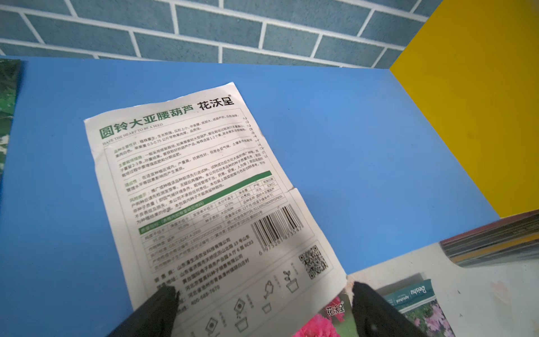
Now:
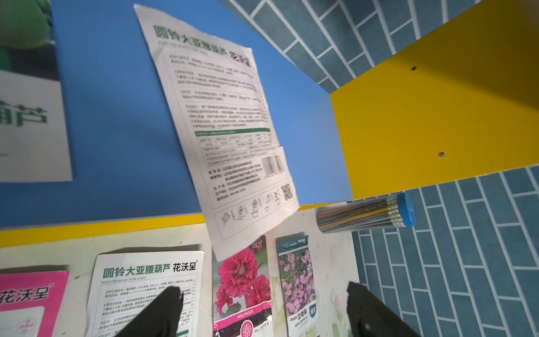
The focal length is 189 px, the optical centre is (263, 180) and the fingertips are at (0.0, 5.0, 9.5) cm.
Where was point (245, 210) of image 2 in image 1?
[221, 322]
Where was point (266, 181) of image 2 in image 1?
[264, 259]
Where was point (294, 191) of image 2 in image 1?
[331, 254]
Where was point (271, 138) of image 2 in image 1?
[272, 183]
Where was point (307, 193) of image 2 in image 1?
[368, 246]
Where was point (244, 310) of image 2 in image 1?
out of view
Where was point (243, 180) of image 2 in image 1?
[215, 273]
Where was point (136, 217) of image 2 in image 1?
out of view
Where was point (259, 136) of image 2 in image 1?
[247, 191]
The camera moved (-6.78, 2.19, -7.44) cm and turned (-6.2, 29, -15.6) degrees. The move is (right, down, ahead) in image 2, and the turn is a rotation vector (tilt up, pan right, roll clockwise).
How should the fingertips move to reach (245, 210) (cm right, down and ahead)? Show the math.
In image 1: (221, 322)
Lens distortion: small
With the camera's turn undone = (221, 322) rotated by (6.2, -29, 15.6) degrees = (56, 300)
Parallax in x = 56 - 245 = -189 px
Pixels from centre = 56 - 263 = -207 px
Depth = (focal length * move right - pixels from centre * move ahead) / parallax = (189 * (-6.78) - (-207) * (-7.44)) / (-189) = (-1281.42 - 1540.08) / (-189) = -2821.5 / (-189) = 14.9 cm
Right of the camera: about -1.4 cm
Down from the camera: about 2.2 cm
Offset = (right, down, depth) - fingertips = (-1.4, 2.2, 14.9) - (0.0, 5.0, 9.5) = (-1.4, -2.8, 5.4) cm
Between the fingers? no
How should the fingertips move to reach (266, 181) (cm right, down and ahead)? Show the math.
In image 1: (264, 259)
Lens distortion: small
With the camera's turn undone = (264, 259) rotated by (6.2, -29, 15.6) degrees = (140, 230)
Parallax in x = 140 - 266 = -126 px
Pixels from centre = 140 - 263 = -123 px
Depth = (focal length * move right - pixels from centre * move ahead) / parallax = (189 * (-6.78) - (-123) * (-7.44)) / (-126) = (-1281.42 - 915.12) / (-126) = -2196.54 / (-126) = 17.4 cm
Right of the camera = (x - centre x) * depth / focal length = (266 - 263) * 17.4 / 189 = 0.3 cm
Down from the camera = (y - centre y) * depth / focal length = (181 - 180) * 17.4 / 189 = 0.1 cm
Offset = (right, down, depth) - fingertips = (0.3, 0.1, 17.4) - (0.0, 5.0, 9.5) = (0.3, -4.9, 7.9) cm
Between the fingers? no
